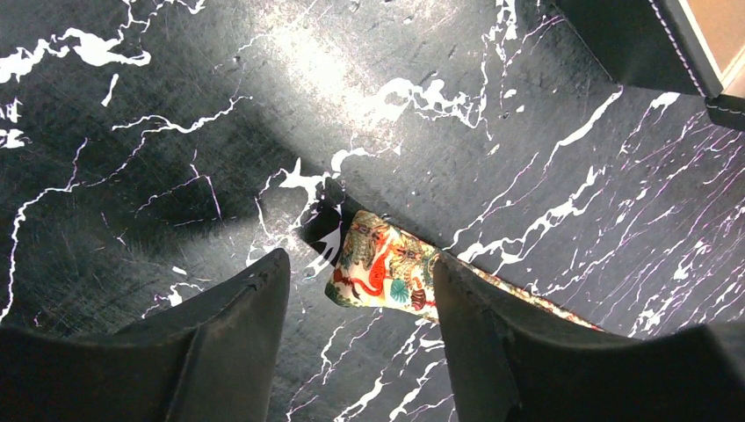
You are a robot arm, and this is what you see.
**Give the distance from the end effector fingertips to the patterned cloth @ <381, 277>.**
0.6 in

